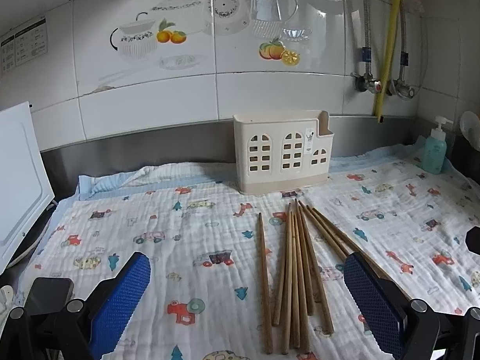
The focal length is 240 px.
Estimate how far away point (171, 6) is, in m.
0.39
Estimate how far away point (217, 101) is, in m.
0.52
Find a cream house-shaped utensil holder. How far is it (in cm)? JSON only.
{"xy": [282, 151], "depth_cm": 43.1}
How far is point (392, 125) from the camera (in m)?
0.62
